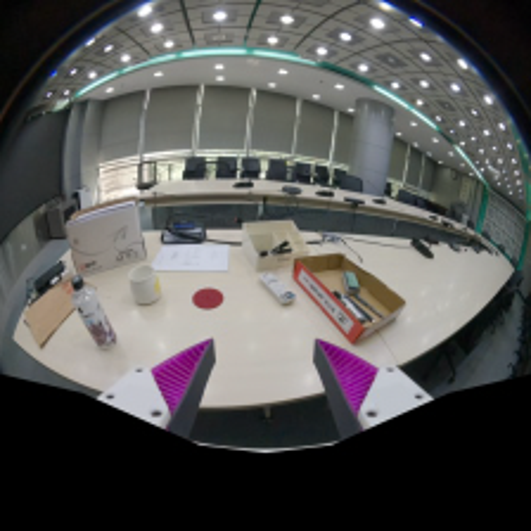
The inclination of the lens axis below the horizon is 31 degrees.
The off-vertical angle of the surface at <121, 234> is 1 degree.
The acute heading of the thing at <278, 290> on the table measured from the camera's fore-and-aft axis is 35 degrees.
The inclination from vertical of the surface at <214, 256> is 89 degrees.
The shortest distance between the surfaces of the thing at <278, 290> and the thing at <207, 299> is 13.0 centimeters.
